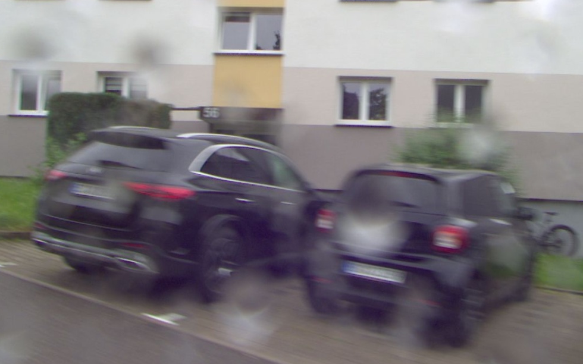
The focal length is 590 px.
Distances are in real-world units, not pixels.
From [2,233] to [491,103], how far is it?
9.83 m

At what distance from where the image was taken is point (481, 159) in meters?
8.94

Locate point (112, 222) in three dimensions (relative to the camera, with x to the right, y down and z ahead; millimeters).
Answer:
(-1616, 354, 5365)

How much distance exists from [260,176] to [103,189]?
184cm

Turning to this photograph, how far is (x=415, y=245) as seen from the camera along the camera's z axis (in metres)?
5.01

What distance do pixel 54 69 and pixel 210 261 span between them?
10.4m

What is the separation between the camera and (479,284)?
16.8 ft

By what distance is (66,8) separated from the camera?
1408 cm

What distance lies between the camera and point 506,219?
20.4 ft

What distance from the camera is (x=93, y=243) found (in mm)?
5323

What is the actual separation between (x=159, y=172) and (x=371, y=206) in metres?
1.93

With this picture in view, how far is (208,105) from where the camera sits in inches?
535

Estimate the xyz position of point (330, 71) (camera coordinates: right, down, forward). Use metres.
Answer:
(0.88, -2.41, 13.24)

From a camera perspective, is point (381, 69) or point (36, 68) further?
point (36, 68)

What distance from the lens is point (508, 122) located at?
1269cm

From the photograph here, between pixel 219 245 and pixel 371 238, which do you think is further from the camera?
pixel 219 245

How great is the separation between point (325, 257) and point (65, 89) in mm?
10777

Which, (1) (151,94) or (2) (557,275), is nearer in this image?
(2) (557,275)

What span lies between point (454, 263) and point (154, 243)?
259cm

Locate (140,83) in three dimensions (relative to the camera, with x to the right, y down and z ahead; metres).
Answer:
(-3.59, -2.26, 14.13)

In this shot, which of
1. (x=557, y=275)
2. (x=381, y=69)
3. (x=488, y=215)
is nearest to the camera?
(x=488, y=215)

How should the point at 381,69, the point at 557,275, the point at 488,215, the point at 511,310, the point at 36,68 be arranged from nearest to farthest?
the point at 488,215 → the point at 511,310 → the point at 557,275 → the point at 381,69 → the point at 36,68

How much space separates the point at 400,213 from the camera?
5.18 meters
